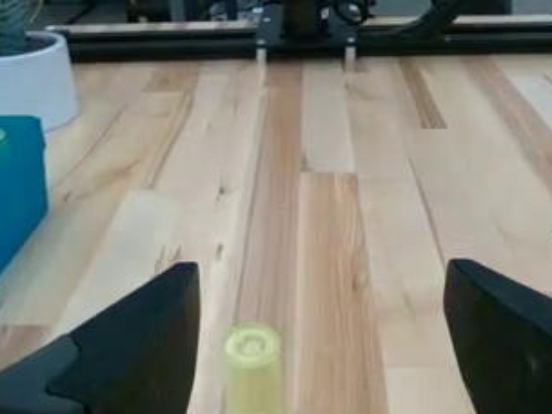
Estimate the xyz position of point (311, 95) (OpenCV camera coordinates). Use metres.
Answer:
(0.038, -0.120, 0.625)

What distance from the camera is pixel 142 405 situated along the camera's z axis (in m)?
0.077

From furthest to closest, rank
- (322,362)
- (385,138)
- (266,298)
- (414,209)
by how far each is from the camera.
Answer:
1. (385,138)
2. (414,209)
3. (266,298)
4. (322,362)

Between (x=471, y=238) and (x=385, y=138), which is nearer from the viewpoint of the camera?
(x=471, y=238)

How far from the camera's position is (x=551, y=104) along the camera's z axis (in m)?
0.586

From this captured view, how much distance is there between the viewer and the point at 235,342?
0.228 m

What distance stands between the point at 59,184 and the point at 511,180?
35.6 centimetres

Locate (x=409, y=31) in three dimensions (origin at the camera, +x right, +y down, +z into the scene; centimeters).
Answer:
(16.5, -21.7, 72.0)

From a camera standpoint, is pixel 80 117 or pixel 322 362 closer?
pixel 322 362

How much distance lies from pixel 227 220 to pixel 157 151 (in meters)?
0.134

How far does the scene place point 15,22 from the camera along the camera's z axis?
1.744ft

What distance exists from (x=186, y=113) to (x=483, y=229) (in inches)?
12.57

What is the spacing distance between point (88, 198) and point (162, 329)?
388 millimetres

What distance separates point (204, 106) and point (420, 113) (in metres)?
0.219

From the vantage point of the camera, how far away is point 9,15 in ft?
1.720

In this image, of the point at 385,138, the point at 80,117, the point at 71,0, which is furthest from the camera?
the point at 71,0

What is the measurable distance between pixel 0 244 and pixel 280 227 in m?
0.178

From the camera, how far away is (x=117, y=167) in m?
0.489

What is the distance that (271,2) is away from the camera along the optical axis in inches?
31.94

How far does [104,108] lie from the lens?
0.611 meters

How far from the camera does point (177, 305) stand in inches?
3.49

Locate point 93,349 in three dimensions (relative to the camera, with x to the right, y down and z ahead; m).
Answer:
(-0.022, 0.017, 0.072)

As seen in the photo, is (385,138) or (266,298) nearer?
(266,298)
